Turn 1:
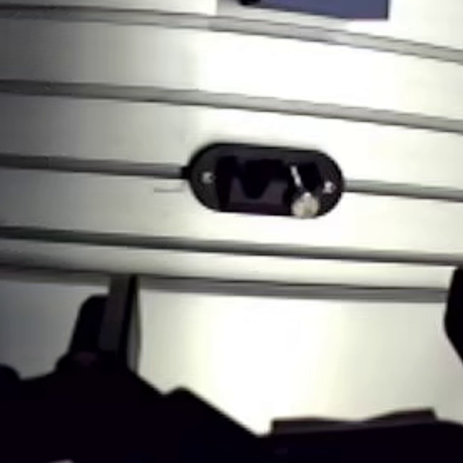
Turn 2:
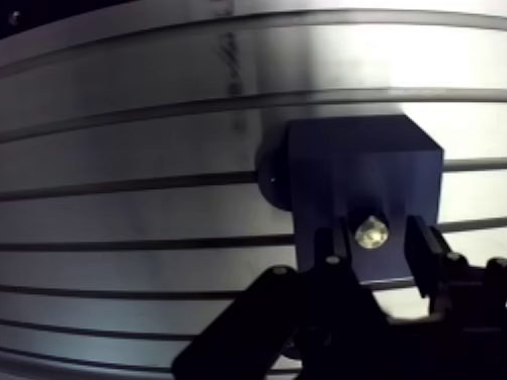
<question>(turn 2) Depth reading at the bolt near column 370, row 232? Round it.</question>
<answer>18 cm</answer>
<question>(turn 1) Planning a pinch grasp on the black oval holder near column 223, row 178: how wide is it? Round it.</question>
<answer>5 cm</answer>
